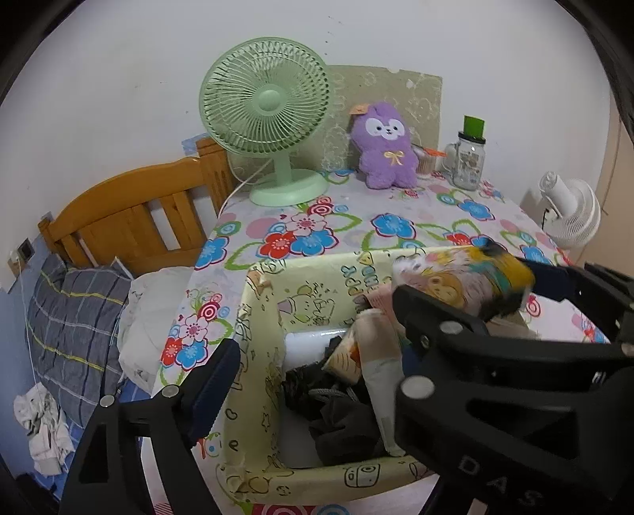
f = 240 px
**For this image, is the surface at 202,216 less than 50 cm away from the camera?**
No

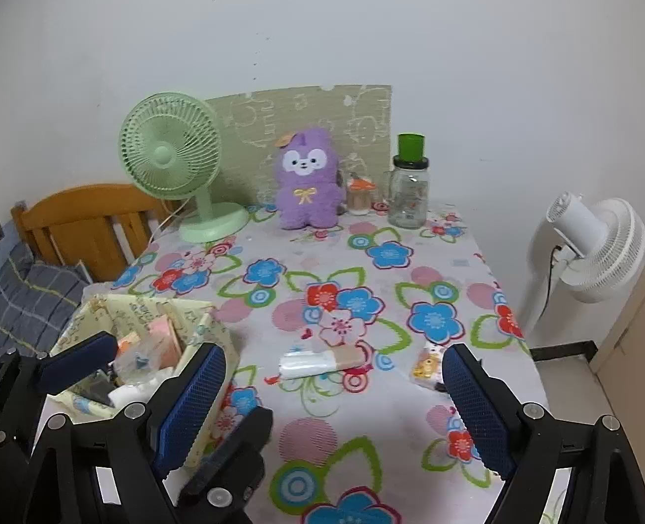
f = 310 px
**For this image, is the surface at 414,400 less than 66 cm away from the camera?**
Yes

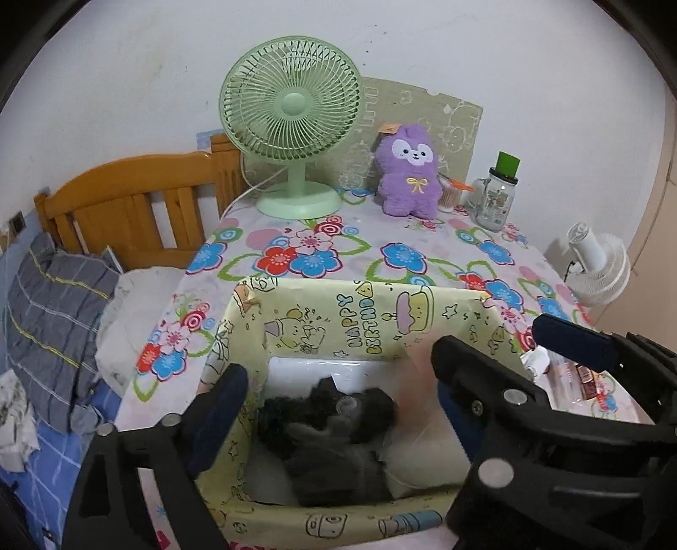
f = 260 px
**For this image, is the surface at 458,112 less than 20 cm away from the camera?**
No

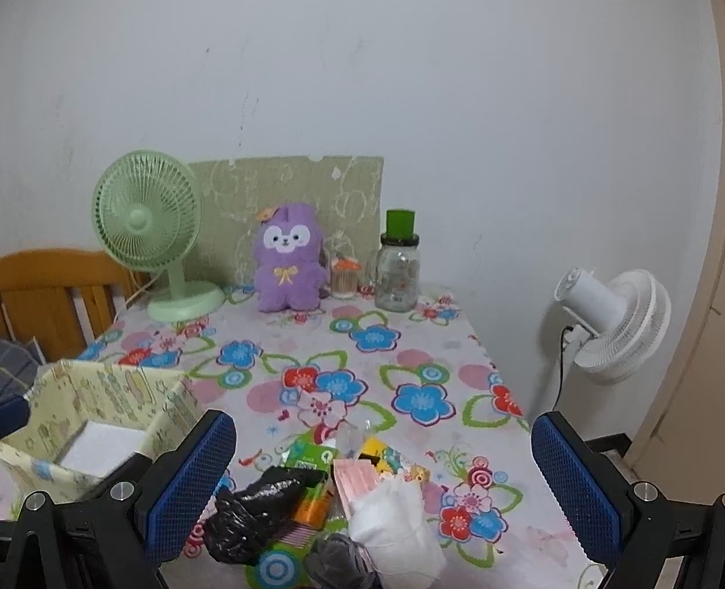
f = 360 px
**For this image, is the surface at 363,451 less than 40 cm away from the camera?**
Yes

